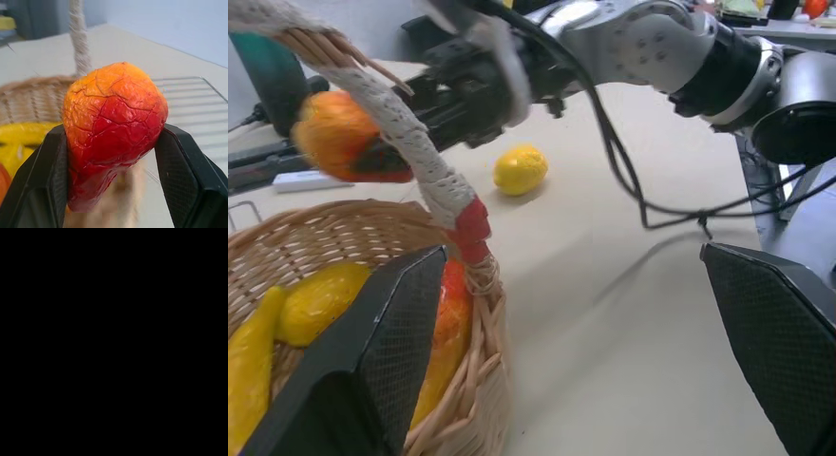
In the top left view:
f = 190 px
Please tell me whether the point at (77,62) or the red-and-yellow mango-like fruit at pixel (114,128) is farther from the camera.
the point at (77,62)

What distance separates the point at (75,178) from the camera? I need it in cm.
8.0 cm

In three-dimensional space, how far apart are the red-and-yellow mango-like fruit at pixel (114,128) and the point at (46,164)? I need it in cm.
2.7 cm

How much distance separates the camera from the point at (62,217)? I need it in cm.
7.0 cm

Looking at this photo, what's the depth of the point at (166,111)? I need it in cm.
8.6 cm

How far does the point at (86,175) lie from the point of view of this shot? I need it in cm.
7.8 cm

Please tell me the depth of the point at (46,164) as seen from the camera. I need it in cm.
6.2 cm

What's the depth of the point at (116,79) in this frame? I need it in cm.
7.8 cm

